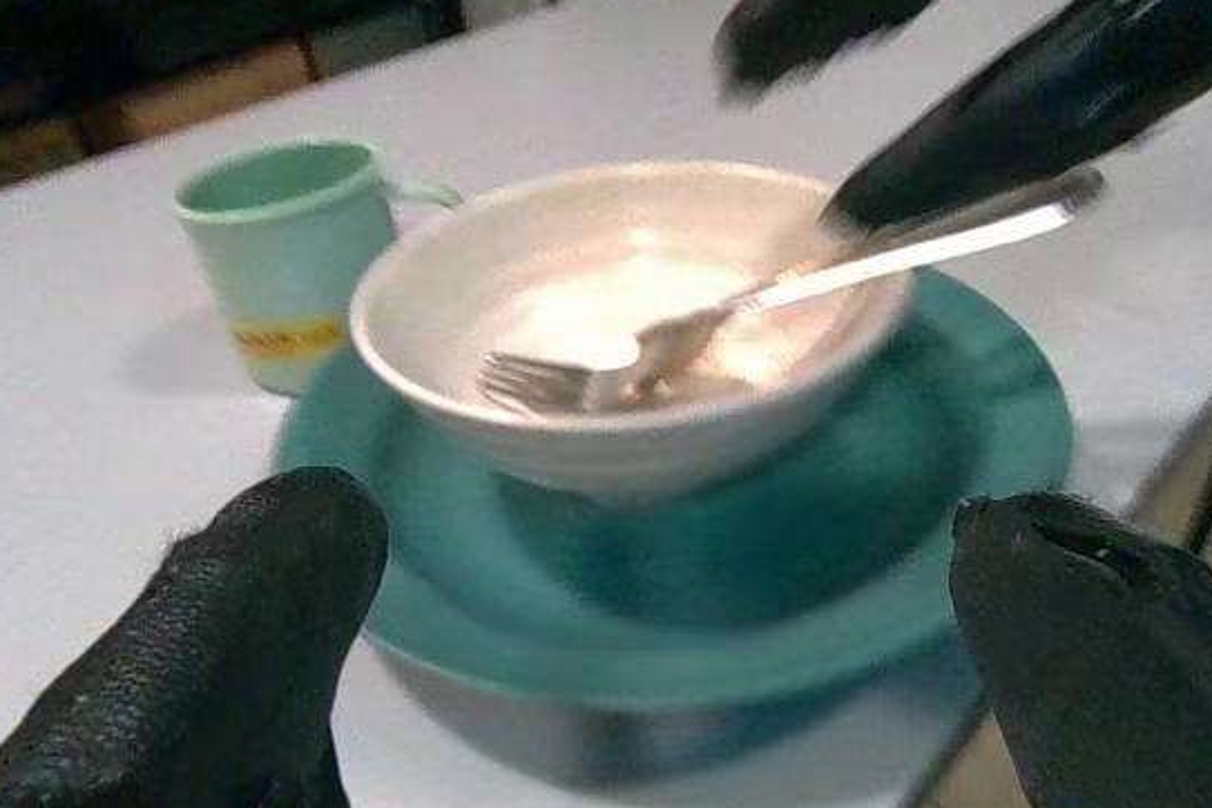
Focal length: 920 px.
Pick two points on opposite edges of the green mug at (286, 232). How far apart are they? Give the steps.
Real size ≈ 8.4 cm
Edge pixels: (223, 310), (361, 141)
Size in the image = √((361 - 223)² + (310 - 141)²) = 218 px
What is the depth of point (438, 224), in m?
0.289
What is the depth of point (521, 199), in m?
0.299
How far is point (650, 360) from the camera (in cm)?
27.4
